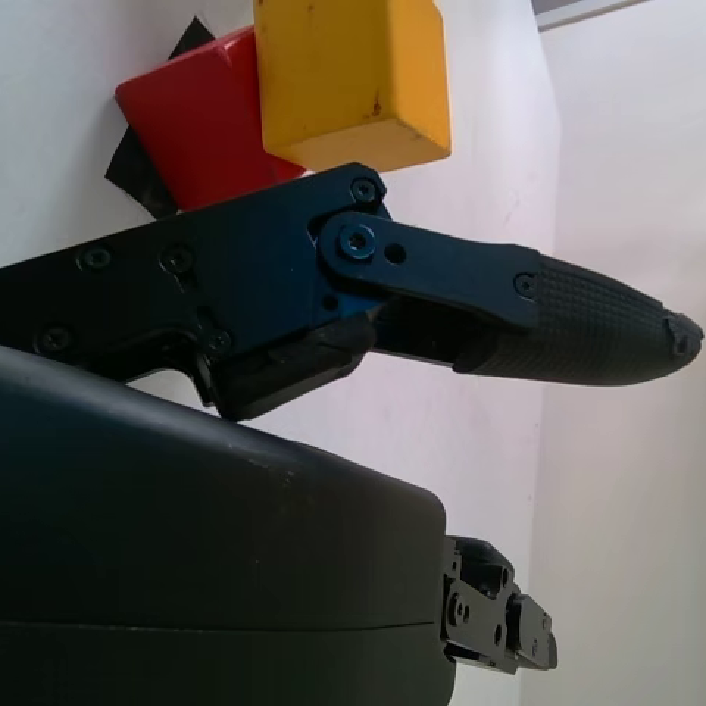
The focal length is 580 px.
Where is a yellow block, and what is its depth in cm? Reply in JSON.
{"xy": [350, 69], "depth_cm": 16.1}
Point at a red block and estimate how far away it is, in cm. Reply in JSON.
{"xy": [194, 109], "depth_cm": 17.7}
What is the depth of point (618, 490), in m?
0.66
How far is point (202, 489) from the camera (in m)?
0.06
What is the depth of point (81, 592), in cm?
5.2
